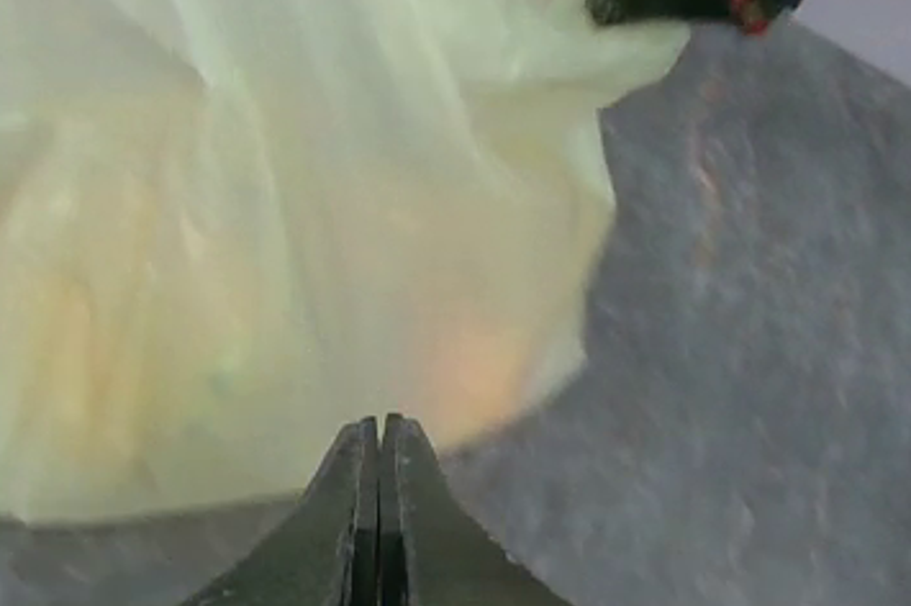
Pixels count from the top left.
(1) Tell the distance of the fingers tips to the plastic bag at (242, 165).
Solution: 230 mm
